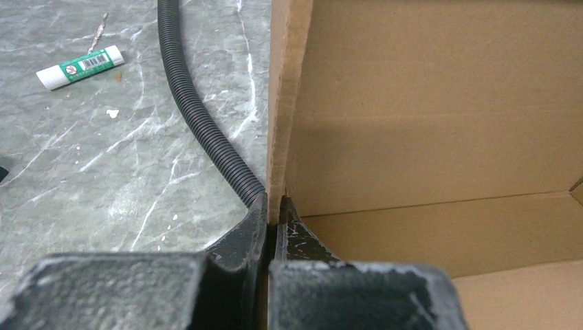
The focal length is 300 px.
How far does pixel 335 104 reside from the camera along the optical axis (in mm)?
156

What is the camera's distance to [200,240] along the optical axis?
267 millimetres

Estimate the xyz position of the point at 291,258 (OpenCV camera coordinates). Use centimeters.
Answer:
(0.0, 2.3, 7.6)

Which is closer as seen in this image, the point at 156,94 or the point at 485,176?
the point at 485,176

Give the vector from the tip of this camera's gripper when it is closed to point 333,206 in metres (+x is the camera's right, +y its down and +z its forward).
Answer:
(0.036, 0.010, 0.059)

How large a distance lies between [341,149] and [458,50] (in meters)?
0.079

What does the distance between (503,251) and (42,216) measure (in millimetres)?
373

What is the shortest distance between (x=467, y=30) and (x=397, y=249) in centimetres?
13.6

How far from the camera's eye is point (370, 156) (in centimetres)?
18.6

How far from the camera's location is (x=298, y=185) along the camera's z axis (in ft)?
0.613

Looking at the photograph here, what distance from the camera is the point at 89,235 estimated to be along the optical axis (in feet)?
0.837

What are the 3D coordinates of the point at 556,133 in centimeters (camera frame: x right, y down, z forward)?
(18.7, -2.3, 20.7)

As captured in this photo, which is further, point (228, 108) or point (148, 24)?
point (148, 24)

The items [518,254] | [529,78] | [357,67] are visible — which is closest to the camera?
[357,67]

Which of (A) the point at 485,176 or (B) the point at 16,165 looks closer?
(A) the point at 485,176

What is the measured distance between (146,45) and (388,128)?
321 mm

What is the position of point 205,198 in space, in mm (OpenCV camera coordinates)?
(-81, 30, 285)

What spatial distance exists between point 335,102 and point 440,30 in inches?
2.34

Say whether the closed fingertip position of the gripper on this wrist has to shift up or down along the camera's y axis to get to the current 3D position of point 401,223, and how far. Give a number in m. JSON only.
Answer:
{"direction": "down", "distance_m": 0.023}

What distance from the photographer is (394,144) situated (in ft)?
0.602

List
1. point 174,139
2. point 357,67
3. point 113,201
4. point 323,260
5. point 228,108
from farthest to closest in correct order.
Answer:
point 228,108
point 174,139
point 113,201
point 357,67
point 323,260

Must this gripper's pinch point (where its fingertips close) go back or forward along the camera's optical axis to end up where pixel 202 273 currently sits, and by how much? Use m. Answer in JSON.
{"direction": "back", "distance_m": 0.115}

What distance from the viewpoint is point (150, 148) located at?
299 millimetres

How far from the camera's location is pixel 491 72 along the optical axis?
0.164 metres

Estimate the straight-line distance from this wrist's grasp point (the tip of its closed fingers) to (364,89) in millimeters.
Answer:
73

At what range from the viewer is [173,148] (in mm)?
302

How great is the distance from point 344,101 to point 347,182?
0.199 feet
